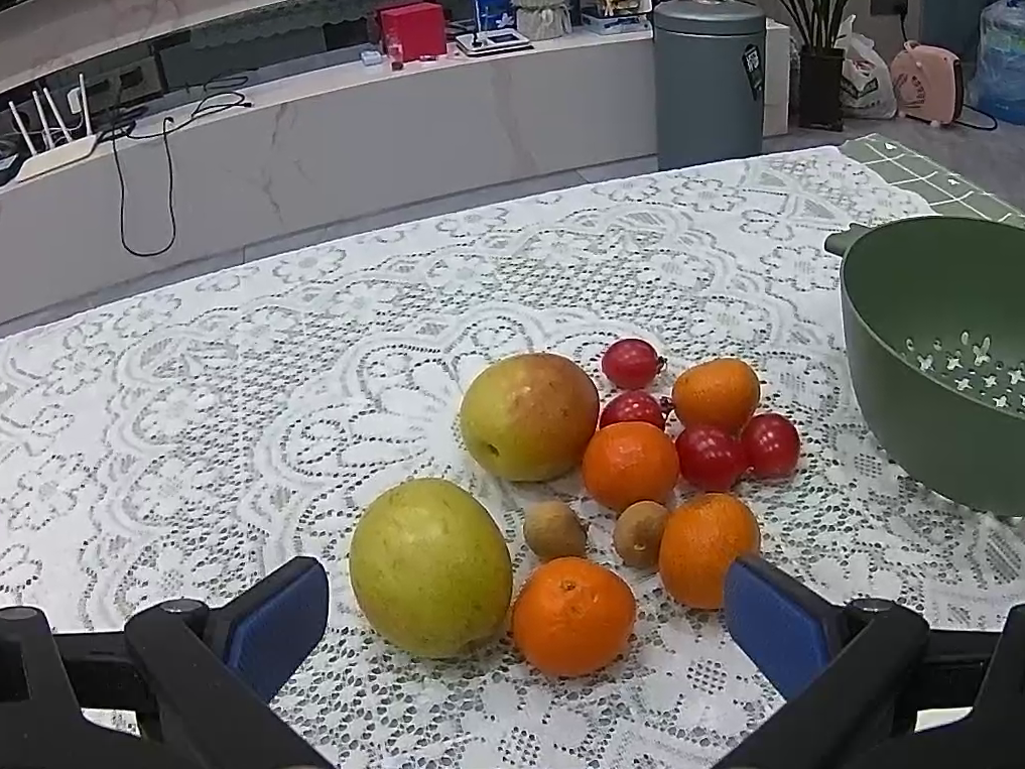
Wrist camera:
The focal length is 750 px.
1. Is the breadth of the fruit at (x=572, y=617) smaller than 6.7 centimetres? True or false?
True.
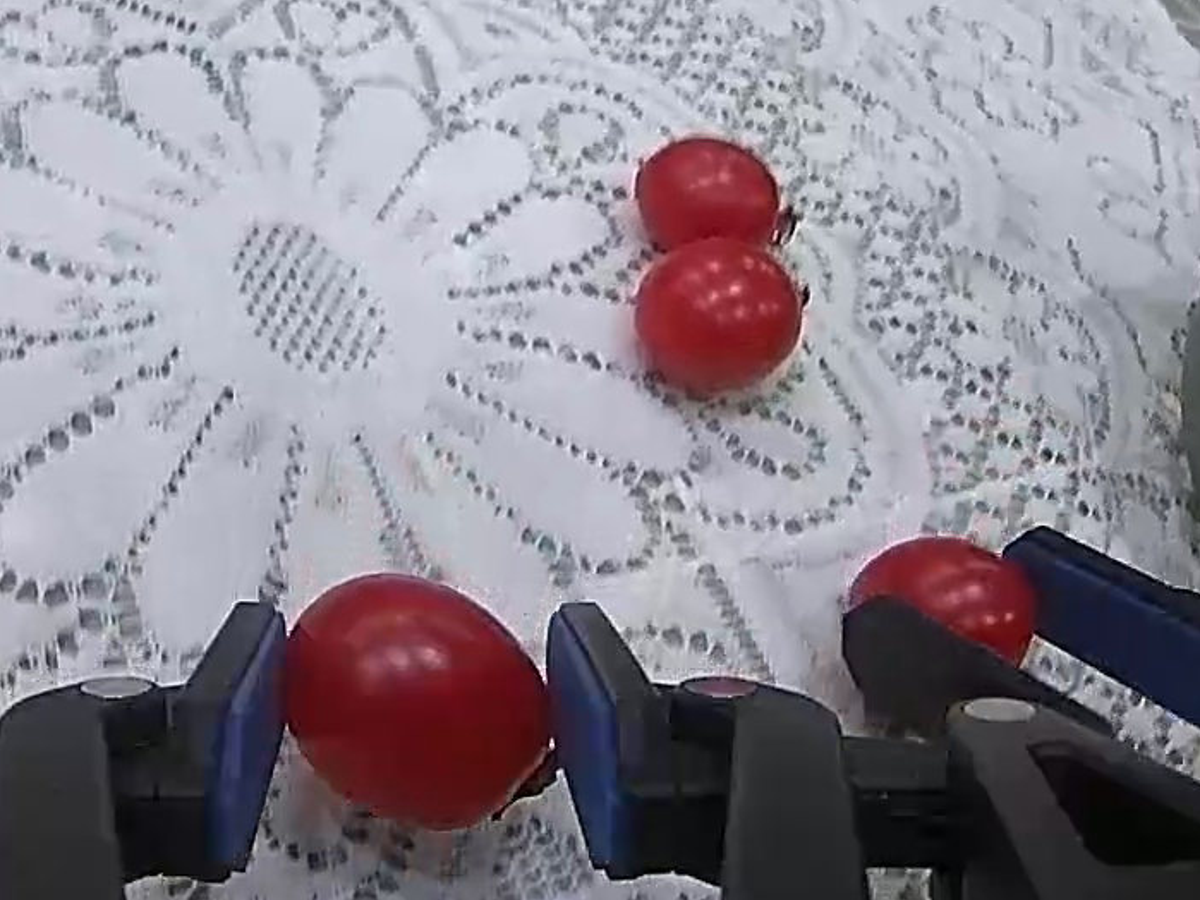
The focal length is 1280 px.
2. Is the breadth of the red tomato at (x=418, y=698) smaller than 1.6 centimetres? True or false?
False.
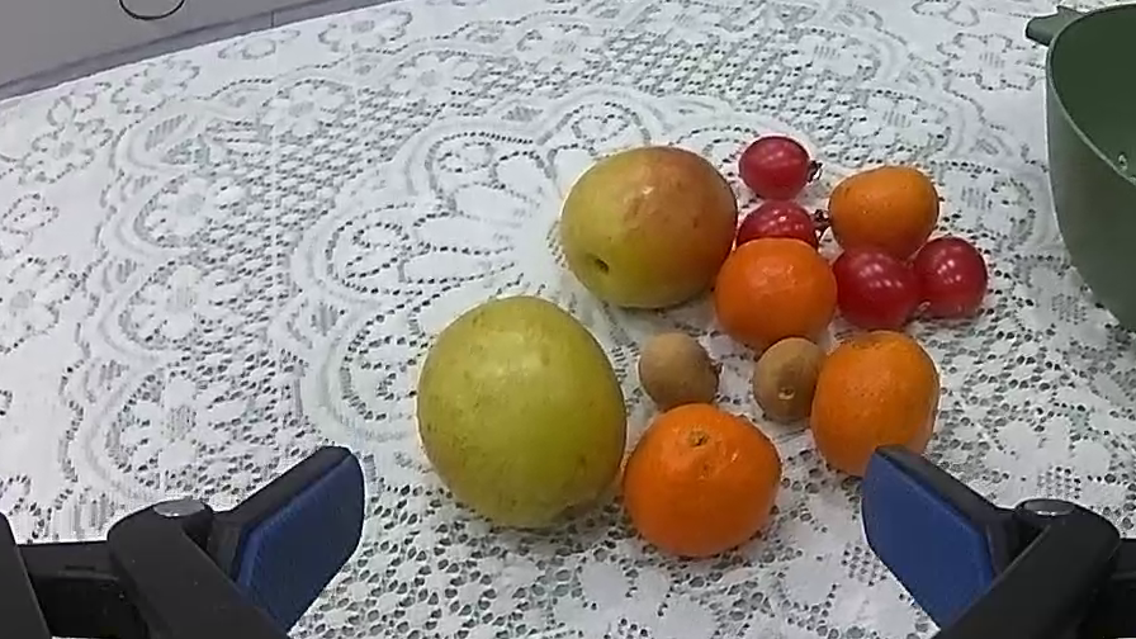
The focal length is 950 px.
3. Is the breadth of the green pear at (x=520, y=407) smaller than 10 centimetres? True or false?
True.
